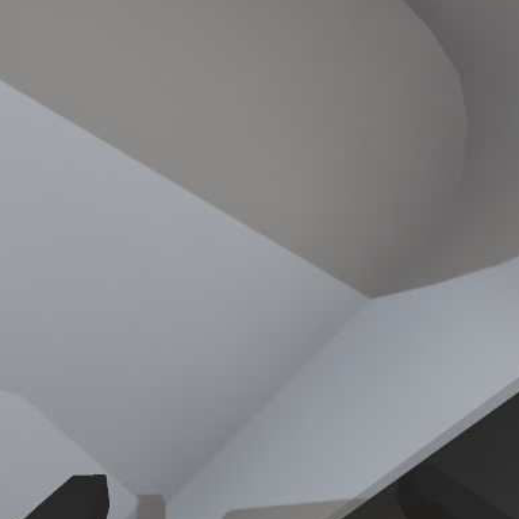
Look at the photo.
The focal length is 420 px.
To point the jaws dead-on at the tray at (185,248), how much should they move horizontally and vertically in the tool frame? 0.016 meters to the left; 0.059 meters up
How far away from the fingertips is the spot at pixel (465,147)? 0.093 meters
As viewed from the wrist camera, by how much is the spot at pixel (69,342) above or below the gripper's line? 0.033 meters up
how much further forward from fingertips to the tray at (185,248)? 0.012 meters
